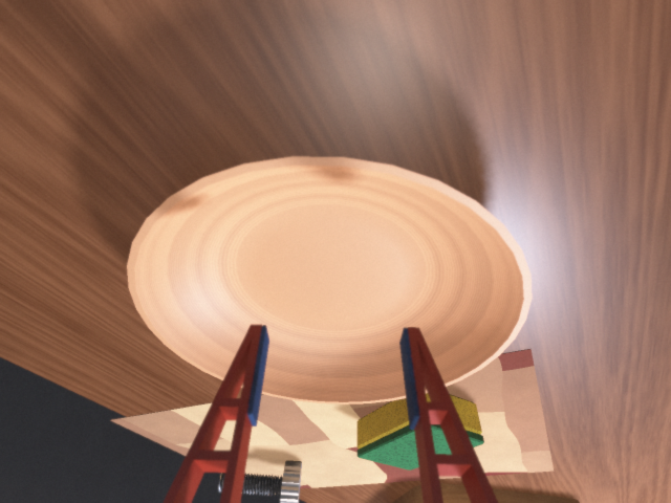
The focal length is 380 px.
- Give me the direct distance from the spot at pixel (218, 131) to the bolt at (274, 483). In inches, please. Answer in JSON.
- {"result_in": 15.3}
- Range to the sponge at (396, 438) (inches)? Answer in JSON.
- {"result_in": 10.8}
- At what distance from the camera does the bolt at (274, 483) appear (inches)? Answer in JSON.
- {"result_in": 15.7}
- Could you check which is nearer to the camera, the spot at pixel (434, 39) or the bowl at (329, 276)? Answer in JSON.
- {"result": "spot at pixel (434, 39)"}
